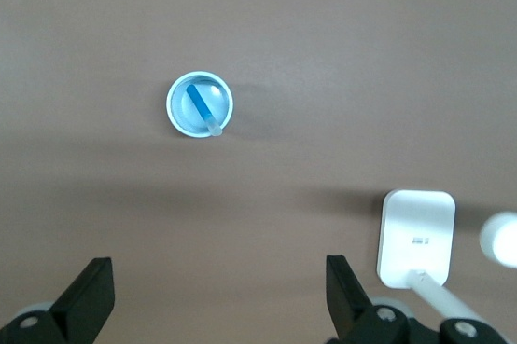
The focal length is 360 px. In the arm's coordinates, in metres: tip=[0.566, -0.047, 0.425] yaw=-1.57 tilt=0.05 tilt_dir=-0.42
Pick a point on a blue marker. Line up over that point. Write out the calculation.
Blue marker: pixel (205, 113)
Going straight down, the gripper lands at: (229, 150)
Error right in the image: about -0.030 m
Error up in the image: about 0.062 m
Image right, in the arm's axes = (cos(yaw), sin(yaw)) = (cos(-1.57), sin(-1.57)) = (0.001, -1.000)
Image up, in the arm's axes = (-sin(yaw), cos(yaw)) = (1.000, 0.001)
Move = error right * image right + error up * image up = -0.030 * (0.001, -1.000) + 0.062 * (1.000, 0.001) = (0.062, 0.030) m
New position = tip + move = (0.566, -0.047) + (0.062, 0.030) = (0.628, -0.017) m
Length of the move = sqrt(0.062^2 + 0.030^2) = 0.069 m
Lined up to begin with (within 0.02 m)? 0.069 >= 0.02, so no
